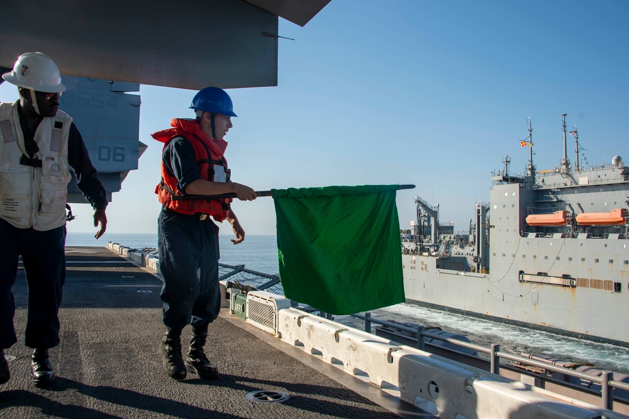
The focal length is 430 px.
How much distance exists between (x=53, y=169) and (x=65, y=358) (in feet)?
4.62

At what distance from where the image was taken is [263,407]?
2.29 metres

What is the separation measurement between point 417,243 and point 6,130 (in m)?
46.0

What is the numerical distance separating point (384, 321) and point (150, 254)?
1790 cm

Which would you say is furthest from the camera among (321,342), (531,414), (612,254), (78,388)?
(612,254)

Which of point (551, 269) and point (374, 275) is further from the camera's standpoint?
point (551, 269)

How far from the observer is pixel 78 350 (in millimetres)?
3340

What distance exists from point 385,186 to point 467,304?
33105mm

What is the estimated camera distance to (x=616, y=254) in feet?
82.9

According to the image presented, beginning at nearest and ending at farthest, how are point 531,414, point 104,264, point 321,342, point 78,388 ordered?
1. point 531,414
2. point 78,388
3. point 321,342
4. point 104,264

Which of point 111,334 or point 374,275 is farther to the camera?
point 111,334

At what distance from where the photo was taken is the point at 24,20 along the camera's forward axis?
3.65m

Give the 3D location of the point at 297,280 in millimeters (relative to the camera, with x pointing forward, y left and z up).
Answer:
(2867, 110, -469)

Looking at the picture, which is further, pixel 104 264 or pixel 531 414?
pixel 104 264

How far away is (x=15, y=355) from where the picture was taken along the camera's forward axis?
3.06m

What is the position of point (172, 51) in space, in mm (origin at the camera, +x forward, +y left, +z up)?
(4184, 1372, 1524)

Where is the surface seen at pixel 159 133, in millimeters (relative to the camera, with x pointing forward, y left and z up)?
(2984, 1070, 527)

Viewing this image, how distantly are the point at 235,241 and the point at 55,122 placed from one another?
146 cm

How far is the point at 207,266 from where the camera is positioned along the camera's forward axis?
2959mm

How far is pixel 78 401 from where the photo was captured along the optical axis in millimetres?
2270

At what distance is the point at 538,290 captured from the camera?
28.8 metres

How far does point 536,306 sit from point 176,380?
31.1 meters

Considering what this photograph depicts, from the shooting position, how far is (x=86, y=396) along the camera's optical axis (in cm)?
235
